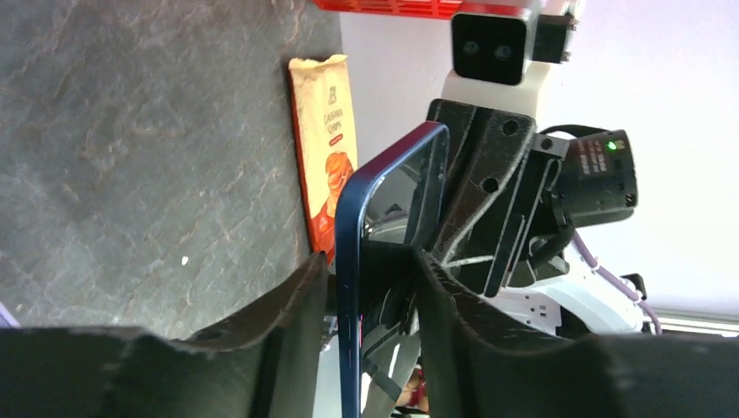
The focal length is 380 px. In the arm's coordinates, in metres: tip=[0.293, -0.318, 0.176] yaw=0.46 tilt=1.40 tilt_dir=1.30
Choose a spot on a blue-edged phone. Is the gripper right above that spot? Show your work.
Blue-edged phone: at (401, 178)
Spot straight below the gripper: (45, 241)
Error right in the picture ≈ -0.029 m (as if seen from straight overhead; perspective puts the point's pixel right of the landing spot)
Error up in the picture ≈ 0.030 m
Picture right, in the arm's axes = (cos(yaw), sin(yaw)) = (cos(0.46), sin(0.46)) = (0.896, 0.444)
Picture up, in the arm's axes = (-sin(yaw), cos(yaw)) = (-0.444, 0.896)
Move = error right × picture right + error up × picture up = -0.029 × (0.896, 0.444) + 0.030 × (-0.444, 0.896) = (-0.039, 0.014) m
New position = tip + move = (0.293, -0.318) + (-0.039, 0.014) = (0.254, -0.304) m
Length of the move = √((-0.039)² + 0.014²) = 0.041 m
Lined up (within 0.02 m)? 0.041 ≥ 0.02, so no
